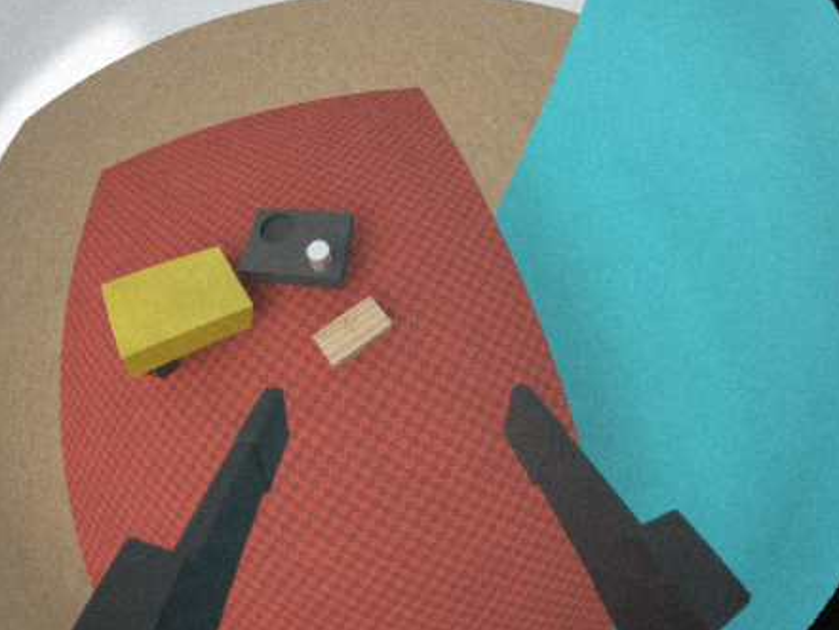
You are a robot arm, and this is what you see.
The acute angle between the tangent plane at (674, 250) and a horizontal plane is 90°.
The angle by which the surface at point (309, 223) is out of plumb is 90°.
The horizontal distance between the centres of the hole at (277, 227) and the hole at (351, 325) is 5 inches.
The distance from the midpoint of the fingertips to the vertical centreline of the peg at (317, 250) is 7 inches.
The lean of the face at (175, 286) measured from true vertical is 62°.
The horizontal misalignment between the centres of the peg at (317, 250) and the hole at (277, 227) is 3 inches.
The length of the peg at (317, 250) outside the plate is 1 inch.
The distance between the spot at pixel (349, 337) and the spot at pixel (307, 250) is 4 inches.
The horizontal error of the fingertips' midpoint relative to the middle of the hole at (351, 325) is 4 inches.
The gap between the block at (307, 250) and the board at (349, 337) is 1 inch.
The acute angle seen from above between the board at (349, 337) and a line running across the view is 40°.
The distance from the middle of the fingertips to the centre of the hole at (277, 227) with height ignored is 9 inches.
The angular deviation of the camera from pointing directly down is 21°.
